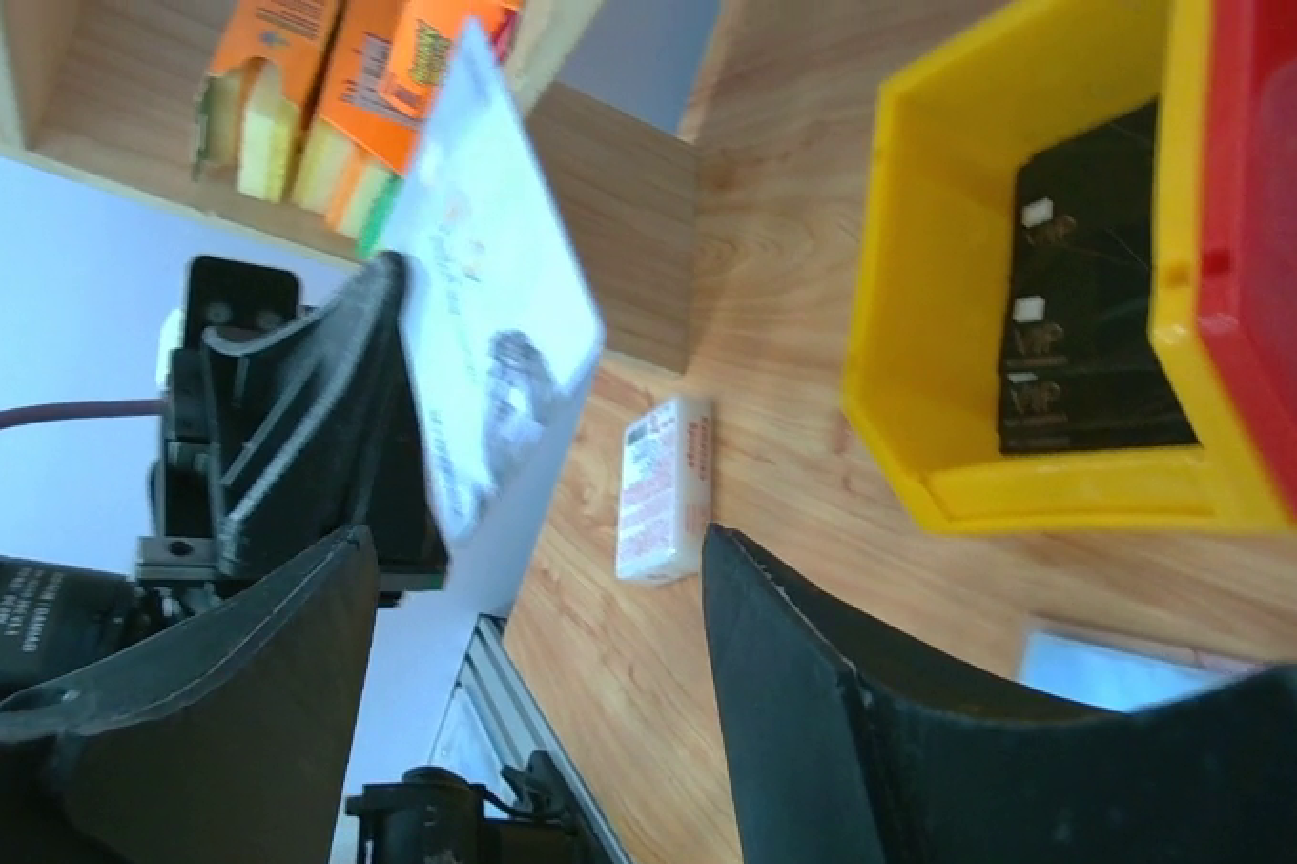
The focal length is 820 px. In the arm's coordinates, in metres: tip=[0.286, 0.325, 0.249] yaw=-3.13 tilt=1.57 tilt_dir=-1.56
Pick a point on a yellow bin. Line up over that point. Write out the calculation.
Yellow bin: pixel (1065, 61)
Spot straight below the gripper: (504, 551)
Offset right in the picture ≈ 0.080 m
Offset up in the picture ≈ 0.211 m
Picture right, in the arm's axes = (cos(yaw), sin(yaw)) = (cos(-3.13), sin(-3.13)) = (-1.000, -0.012)
Picture up, in the arm's axes = (-sin(yaw), cos(yaw)) = (0.012, -1.000)
Move = offset right * picture right + offset up * picture up = 0.080 * (-1.000, -0.012) + 0.211 * (0.012, -1.000) = (-0.077, -0.212) m
Target = tip + move = (0.286, 0.325) + (-0.077, -0.212) = (0.209, 0.113) m
Distance to move = sqrt((-0.077)^2 + (-0.212)^2) = 0.226 m
Lined up before the move (within 0.02 m)? 0.226 >= 0.02, so no
